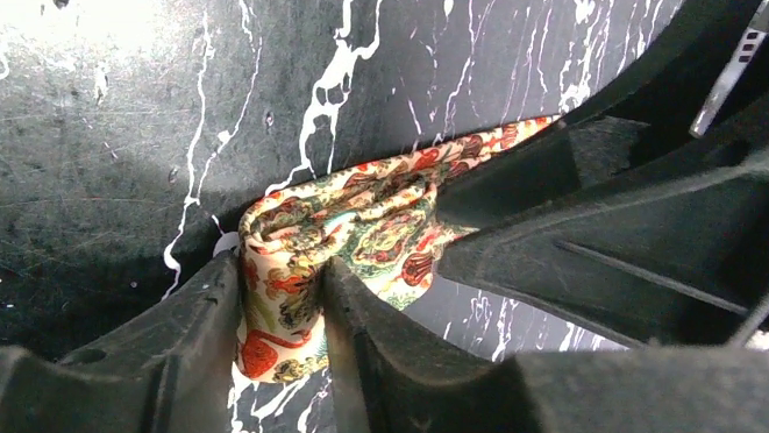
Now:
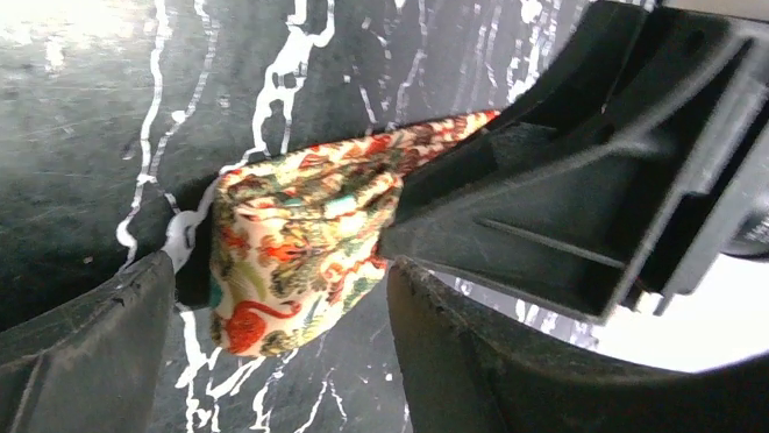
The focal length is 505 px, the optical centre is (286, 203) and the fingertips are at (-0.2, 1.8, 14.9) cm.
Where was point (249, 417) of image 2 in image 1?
out of view
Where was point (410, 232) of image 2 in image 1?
[475, 252]
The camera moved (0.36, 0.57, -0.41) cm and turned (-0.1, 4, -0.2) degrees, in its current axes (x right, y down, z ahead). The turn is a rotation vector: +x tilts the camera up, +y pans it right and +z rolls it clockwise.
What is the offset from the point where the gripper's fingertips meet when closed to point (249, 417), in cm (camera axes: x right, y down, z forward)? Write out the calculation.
Match in image 1: out of view, so can't triangulate
Estimated depth ≈ 20.0 cm
Right of the camera = (x − centre x) × depth ÷ focal length = (249 − 286) × 20.0 ÷ 505 = -1.5 cm
Down from the camera = (y − centre y) × depth ÷ focal length = (417 − 203) × 20.0 ÷ 505 = 8.5 cm
Offset = (right, down, depth) − fingertips = (-1.5, 8.5, 20.0) − (-0.2, 1.8, 14.9) = (-1.3, 6.7, 5.1) cm
Is that point where the fingertips would close? no
